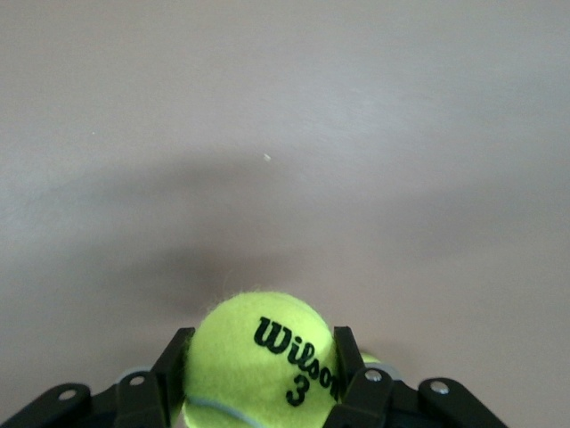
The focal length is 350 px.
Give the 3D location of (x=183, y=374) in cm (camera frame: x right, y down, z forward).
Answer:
(-4.0, 6.1, 13.2)

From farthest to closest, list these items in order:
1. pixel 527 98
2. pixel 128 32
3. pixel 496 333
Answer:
pixel 496 333 > pixel 527 98 > pixel 128 32

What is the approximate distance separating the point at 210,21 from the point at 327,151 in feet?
0.481

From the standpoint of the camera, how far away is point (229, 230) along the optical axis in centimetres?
31.7

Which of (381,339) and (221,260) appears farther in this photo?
(381,339)

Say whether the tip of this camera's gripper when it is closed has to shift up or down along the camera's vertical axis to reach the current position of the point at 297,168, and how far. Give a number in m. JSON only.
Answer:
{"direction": "up", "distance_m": 0.102}

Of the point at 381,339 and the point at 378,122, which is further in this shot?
the point at 381,339

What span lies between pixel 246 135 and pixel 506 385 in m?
0.374

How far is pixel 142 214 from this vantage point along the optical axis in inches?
12.21

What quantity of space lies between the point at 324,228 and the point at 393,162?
3.44 inches

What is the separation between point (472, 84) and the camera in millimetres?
309

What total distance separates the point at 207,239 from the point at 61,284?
141 mm

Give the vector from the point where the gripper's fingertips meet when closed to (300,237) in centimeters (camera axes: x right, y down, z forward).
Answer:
(2.3, -3.9, 15.8)

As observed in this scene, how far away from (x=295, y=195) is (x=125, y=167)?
0.153 m

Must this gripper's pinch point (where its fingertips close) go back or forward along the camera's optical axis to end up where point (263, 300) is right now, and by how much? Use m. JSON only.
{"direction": "back", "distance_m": 0.023}

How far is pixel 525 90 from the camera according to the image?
0.313 metres

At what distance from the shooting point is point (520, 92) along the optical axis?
1.025 ft

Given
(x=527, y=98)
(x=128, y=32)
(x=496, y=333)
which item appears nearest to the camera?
(x=128, y=32)

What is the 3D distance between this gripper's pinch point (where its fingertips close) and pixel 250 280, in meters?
0.164

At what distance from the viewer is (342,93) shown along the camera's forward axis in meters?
0.303

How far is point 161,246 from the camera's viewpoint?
1.037 feet

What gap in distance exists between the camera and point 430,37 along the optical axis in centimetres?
29.9

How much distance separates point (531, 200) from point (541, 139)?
0.057m

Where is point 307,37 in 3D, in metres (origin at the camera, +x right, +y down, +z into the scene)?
(0.018, -0.152, 0.293)

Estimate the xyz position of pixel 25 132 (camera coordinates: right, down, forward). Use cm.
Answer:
(-22.4, -7.1, 29.2)

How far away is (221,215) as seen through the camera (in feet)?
1.031

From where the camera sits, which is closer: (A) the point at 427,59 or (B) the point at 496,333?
(A) the point at 427,59
